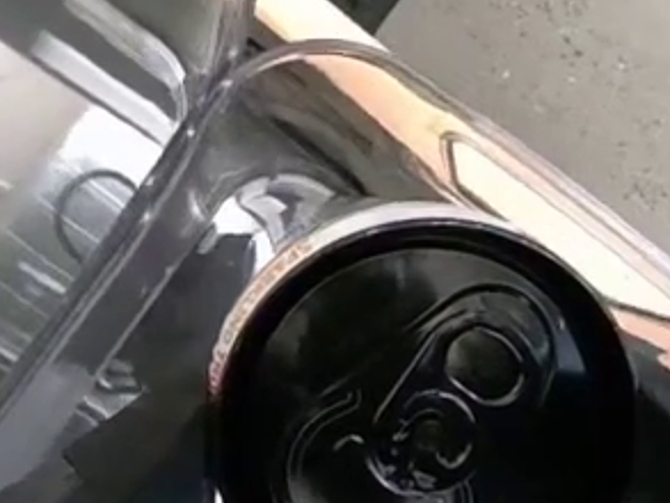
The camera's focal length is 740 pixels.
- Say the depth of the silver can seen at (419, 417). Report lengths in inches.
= 3.7
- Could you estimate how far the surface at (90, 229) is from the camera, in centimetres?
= 24.6
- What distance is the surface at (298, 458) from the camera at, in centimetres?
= 9.2
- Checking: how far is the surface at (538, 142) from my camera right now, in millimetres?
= 1172
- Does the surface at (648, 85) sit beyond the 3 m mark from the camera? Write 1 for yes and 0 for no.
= 0
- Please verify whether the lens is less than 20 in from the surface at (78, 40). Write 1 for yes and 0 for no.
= 1
